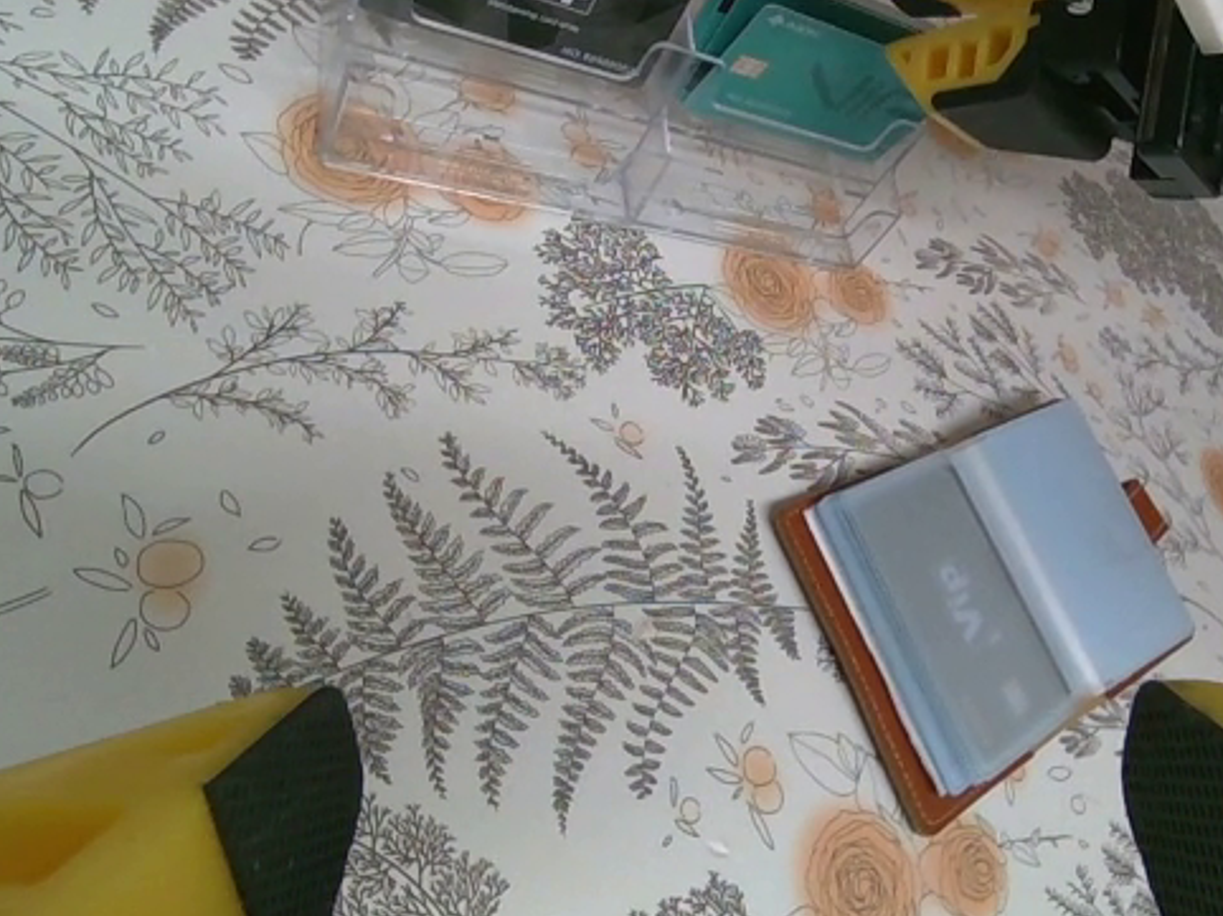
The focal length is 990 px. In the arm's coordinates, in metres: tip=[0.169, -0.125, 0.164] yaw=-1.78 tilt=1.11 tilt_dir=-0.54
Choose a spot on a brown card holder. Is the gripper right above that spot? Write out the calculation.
Brown card holder: pixel (929, 810)
Where the gripper would land: (336, 869)
Error right in the picture: about 0.161 m
Error up in the picture: about 0.021 m
Picture right, in the arm's axes = (cos(yaw), sin(yaw)) = (cos(-1.78), sin(-1.78)) = (-0.208, -0.978)
Picture up, in the arm's axes = (-sin(yaw), cos(yaw)) = (0.978, -0.208)
Move = error right * picture right + error up * picture up = 0.161 * (-0.208, -0.978) + 0.021 * (0.978, -0.208) = (-0.013, -0.162) m
New position = tip + move = (0.169, -0.125) + (-0.013, -0.162) = (0.156, -0.287) m
Distance to move = sqrt((-0.013)^2 + (-0.162)^2) = 0.163 m
Lined up (within 0.02 m)? 0.163 >= 0.02, so no
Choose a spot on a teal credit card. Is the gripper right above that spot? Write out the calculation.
Teal credit card: pixel (805, 77)
Where the gripper would land: (336, 869)
Error right in the picture: about 0.097 m
Error up in the picture: about 0.245 m
Picture right, in the arm's axes = (cos(yaw), sin(yaw)) = (cos(-1.78), sin(-1.78)) = (-0.208, -0.978)
Picture up, in the arm's axes = (-sin(yaw), cos(yaw)) = (0.978, -0.208)
Move = error right * picture right + error up * picture up = 0.097 * (-0.208, -0.978) + 0.245 * (0.978, -0.208) = (0.219, -0.146) m
New position = tip + move = (0.169, -0.125) + (0.219, -0.146) = (0.388, -0.271) m
Distance to move = sqrt(0.219^2 + (-0.146)^2) = 0.263 m
Lined up (within 0.02 m)? 0.263 >= 0.02, so no
